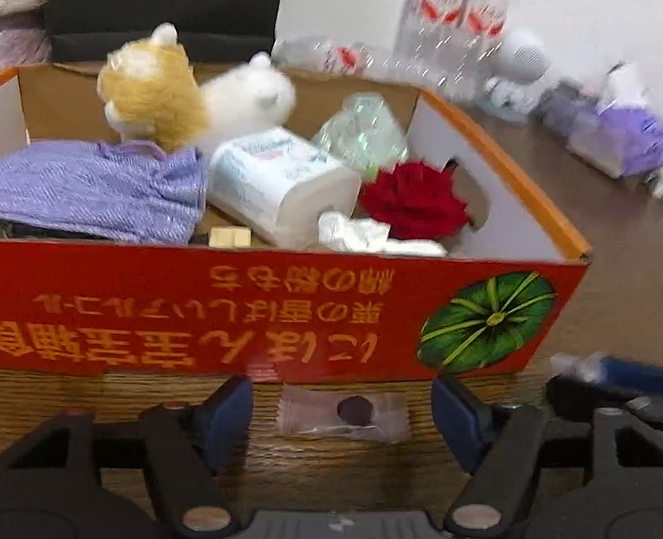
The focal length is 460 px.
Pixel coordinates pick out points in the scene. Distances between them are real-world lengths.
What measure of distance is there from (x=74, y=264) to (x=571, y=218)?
388 mm

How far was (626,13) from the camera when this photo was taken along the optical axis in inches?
22.40

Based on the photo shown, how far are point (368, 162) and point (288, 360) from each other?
158 millimetres

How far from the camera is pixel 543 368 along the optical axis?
0.718 ft

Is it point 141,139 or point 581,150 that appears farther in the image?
point 581,150

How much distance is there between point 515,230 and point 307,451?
14.6 centimetres

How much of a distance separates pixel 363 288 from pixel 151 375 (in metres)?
0.09

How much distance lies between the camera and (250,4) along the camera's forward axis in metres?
0.43

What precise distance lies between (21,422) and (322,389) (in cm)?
12.6

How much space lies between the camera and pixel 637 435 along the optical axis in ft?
0.26

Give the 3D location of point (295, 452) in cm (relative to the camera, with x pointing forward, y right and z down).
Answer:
(16.3, -1.4, 6.8)

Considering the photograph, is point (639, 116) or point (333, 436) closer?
point (333, 436)

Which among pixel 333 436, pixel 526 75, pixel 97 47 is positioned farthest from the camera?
pixel 526 75

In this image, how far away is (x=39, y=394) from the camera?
6.12 inches

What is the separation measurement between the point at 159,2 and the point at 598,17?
2.134ft

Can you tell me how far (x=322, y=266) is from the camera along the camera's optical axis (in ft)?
0.47

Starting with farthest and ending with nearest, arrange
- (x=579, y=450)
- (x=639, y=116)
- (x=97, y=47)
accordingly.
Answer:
(x=639, y=116) → (x=97, y=47) → (x=579, y=450)

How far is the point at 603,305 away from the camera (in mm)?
275

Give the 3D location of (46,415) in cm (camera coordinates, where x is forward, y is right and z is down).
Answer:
(15.0, -11.2, 5.7)

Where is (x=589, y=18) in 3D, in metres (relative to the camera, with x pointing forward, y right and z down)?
(0.577, 0.413, -0.405)

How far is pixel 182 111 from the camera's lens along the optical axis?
0.25 m

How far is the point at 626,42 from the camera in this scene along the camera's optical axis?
1.981ft

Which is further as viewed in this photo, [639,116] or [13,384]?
[639,116]
